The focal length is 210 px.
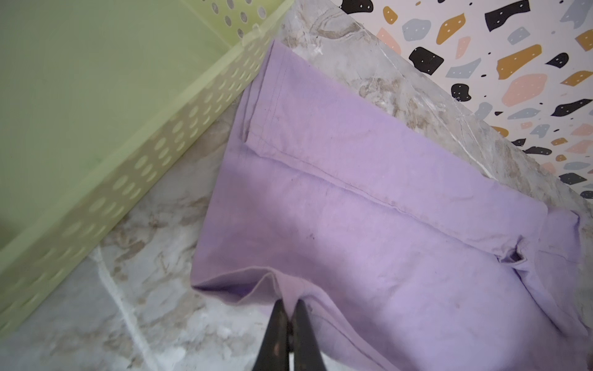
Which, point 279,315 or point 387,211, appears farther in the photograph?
point 387,211

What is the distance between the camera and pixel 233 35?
0.206m

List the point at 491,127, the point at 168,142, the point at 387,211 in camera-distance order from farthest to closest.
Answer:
the point at 491,127 > the point at 387,211 > the point at 168,142

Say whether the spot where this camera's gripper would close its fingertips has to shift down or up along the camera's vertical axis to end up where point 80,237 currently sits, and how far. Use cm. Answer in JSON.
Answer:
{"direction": "up", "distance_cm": 2.9}

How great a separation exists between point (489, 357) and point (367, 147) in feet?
0.998

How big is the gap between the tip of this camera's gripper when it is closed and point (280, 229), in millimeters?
109

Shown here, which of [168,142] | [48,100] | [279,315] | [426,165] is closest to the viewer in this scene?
[279,315]

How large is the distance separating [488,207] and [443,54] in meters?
0.247

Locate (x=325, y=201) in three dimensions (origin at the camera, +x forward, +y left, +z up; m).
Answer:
(0.227, -0.036, -0.008)

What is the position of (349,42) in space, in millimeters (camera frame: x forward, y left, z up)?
(295, -80, 201)

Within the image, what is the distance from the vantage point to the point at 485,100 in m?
0.390

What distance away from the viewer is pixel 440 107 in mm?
350

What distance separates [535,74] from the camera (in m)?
0.335

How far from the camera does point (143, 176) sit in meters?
0.133

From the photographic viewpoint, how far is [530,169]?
43.1 cm

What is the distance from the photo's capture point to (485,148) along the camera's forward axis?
37.9cm

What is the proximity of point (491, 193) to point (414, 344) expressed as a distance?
0.936 ft

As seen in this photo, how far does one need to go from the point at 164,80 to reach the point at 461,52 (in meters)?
0.427

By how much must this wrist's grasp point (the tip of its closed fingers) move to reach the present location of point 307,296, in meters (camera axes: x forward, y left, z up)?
(0.007, -0.008, 0.005)

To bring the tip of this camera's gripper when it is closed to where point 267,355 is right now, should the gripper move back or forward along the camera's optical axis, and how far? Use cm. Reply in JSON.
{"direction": "back", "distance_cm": 3.1}

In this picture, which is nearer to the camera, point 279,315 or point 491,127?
point 279,315

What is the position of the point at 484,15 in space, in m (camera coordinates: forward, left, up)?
(0.288, -0.263, 0.230)

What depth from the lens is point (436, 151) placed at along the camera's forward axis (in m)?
0.321

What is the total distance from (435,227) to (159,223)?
12.81 inches

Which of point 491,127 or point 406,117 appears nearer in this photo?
point 406,117

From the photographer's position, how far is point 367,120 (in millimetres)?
277

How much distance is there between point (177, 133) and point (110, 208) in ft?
0.185
